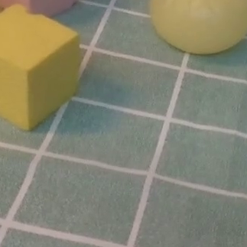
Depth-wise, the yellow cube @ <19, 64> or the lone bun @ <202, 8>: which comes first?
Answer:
yellow cube
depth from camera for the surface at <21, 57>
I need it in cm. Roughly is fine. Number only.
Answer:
30
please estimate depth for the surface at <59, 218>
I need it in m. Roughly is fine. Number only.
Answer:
0.28
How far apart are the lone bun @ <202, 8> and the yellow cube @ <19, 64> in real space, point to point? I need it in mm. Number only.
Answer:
101
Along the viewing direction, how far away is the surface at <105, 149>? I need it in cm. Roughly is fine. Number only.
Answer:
31
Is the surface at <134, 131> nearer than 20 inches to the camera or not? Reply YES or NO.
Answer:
YES
